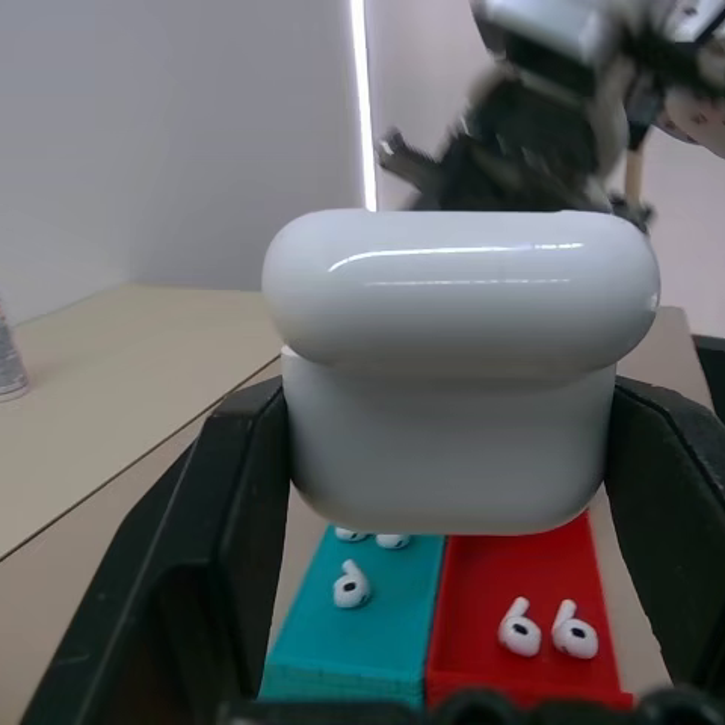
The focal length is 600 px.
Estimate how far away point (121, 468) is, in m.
0.41
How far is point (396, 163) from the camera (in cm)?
21.9
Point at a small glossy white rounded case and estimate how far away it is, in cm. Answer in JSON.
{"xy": [456, 340], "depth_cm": 7.2}
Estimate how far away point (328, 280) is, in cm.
7.0
